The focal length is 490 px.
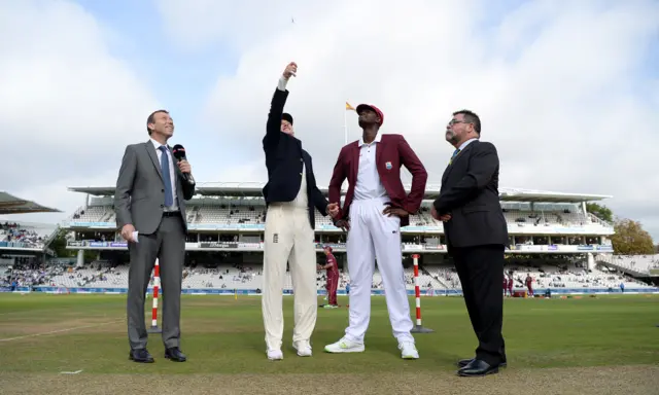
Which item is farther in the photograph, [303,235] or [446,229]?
[303,235]

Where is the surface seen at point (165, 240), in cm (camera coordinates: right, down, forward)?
(-143, 37, 423)

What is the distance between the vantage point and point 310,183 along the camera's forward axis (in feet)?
15.2

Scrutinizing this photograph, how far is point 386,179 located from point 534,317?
6.65 metres

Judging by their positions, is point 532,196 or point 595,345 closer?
point 595,345

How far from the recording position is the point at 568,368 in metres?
3.25

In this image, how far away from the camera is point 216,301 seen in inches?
795

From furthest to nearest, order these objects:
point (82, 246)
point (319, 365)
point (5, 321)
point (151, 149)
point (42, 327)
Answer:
point (82, 246) → point (5, 321) → point (42, 327) → point (151, 149) → point (319, 365)

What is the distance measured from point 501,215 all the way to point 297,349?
2.06m

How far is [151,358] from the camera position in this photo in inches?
152

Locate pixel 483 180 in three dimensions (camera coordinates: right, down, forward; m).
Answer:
(1.13, -0.13, 3.59)

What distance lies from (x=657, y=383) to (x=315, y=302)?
259cm

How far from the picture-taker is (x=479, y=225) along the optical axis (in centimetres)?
359

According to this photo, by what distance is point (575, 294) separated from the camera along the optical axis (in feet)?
114

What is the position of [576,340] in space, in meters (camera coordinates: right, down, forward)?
(2.56, 1.49, 5.05)

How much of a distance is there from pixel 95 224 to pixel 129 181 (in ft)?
175

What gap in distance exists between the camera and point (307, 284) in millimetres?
4387

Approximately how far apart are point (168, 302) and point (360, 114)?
2.47 meters

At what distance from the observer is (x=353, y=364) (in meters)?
3.56

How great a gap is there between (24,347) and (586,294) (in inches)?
1478

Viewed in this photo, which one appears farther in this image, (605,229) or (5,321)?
(605,229)

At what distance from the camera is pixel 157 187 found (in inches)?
167

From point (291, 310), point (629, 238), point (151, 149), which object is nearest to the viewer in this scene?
point (151, 149)
